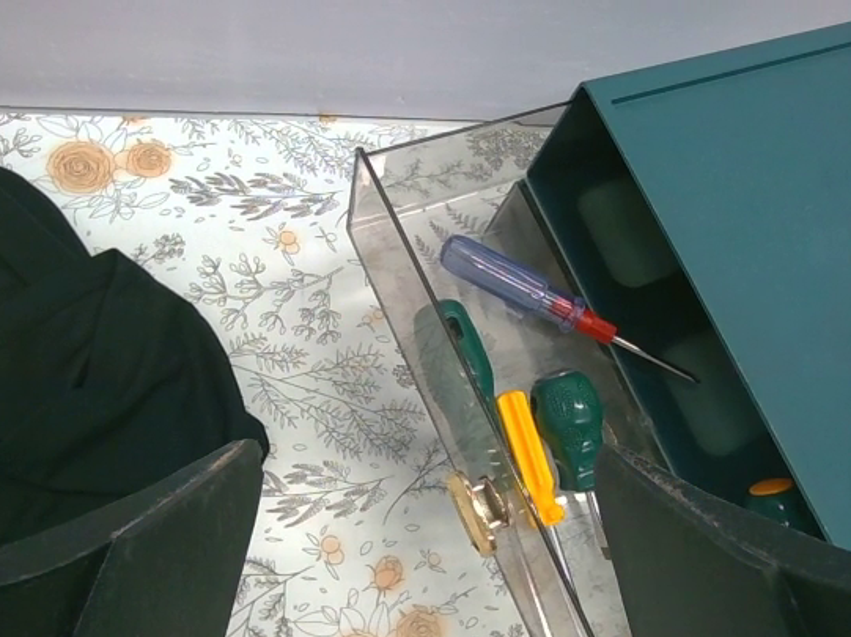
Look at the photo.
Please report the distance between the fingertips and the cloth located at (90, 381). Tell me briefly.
Around 9.8 inches to the cloth.
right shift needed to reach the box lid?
Yes.
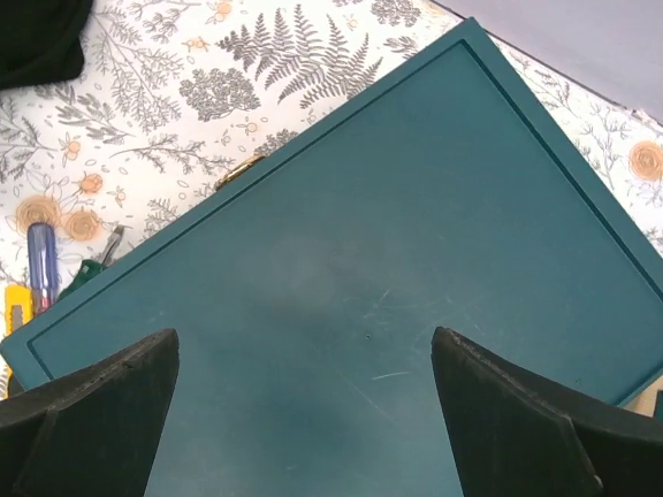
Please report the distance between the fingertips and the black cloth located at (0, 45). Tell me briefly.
Around 16.6 inches to the black cloth located at (0, 45).
